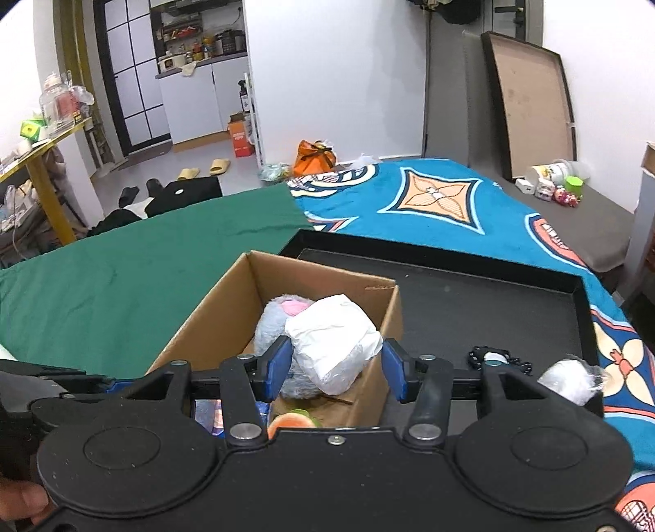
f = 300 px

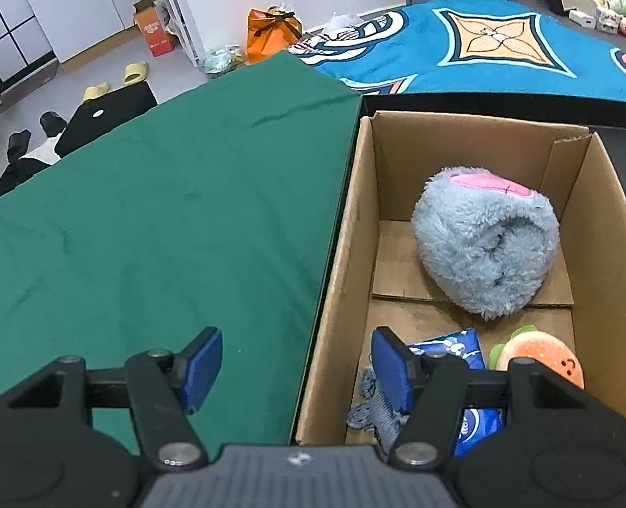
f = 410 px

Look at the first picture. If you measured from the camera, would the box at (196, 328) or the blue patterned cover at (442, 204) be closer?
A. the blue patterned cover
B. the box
B. the box

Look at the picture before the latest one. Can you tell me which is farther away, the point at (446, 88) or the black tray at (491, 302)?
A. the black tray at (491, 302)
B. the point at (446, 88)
B. the point at (446, 88)

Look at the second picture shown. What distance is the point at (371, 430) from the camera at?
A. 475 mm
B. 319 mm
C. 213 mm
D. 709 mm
C. 213 mm

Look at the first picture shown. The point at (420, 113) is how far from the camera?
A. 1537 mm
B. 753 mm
A. 1537 mm

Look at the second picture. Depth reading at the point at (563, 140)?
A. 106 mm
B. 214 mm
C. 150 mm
B. 214 mm

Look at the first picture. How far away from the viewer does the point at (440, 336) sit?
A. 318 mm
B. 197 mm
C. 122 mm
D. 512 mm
A. 318 mm

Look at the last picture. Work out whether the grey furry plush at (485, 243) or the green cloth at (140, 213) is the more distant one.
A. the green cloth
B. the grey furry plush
A. the green cloth

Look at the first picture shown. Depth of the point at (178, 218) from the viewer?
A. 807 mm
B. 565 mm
B. 565 mm

